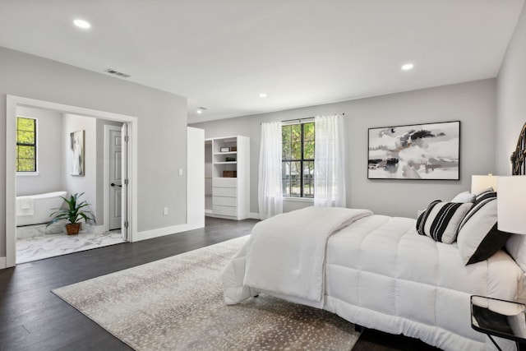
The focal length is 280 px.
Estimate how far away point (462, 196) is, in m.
2.680
